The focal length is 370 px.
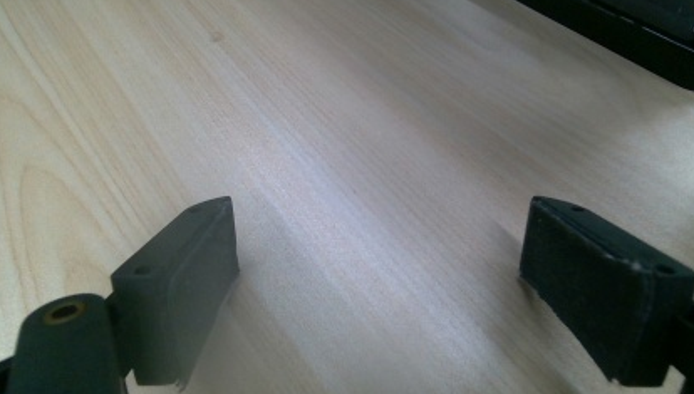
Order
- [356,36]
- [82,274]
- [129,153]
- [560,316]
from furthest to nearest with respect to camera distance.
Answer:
[356,36] → [129,153] → [82,274] → [560,316]

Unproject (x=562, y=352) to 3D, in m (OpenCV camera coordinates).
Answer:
(0.054, 0.039, 0.091)

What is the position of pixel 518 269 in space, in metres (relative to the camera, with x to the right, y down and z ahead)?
(0.048, 0.020, 0.102)

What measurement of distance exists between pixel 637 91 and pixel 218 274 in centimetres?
15.5

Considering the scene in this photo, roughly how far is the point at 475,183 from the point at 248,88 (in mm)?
88

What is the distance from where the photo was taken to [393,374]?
3.52 inches

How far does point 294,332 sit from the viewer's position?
0.094 meters

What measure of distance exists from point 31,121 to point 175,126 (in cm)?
5.3

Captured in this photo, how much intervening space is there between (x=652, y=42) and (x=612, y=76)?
1.6 centimetres

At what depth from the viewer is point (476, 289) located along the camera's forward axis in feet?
0.325

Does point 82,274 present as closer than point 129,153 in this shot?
Yes

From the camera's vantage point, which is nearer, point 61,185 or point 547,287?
point 547,287

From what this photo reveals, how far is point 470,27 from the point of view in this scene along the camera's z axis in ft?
0.495

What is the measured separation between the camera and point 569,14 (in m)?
0.147

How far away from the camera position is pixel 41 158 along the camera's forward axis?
0.122 meters

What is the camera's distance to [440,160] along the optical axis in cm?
11.9

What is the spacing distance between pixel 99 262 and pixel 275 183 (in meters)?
0.055

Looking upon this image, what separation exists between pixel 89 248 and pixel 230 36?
97 millimetres

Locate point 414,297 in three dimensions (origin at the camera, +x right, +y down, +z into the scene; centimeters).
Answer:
(1.8, 2.7, 9.8)

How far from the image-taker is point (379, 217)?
0.361 feet

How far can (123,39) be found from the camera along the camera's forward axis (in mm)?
151

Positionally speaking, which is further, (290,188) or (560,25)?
(560,25)

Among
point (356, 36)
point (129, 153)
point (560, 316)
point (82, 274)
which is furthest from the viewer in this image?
point (356, 36)
